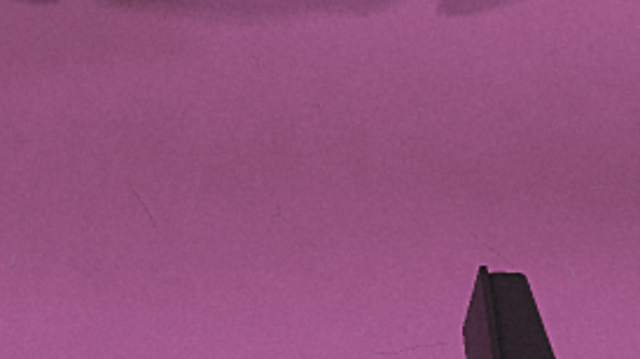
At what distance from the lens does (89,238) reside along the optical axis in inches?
8.85

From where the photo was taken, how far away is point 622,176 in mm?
205

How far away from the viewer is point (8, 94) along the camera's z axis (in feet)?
0.617

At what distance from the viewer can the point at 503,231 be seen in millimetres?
220

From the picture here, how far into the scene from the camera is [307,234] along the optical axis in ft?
0.729

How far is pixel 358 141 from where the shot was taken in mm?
197
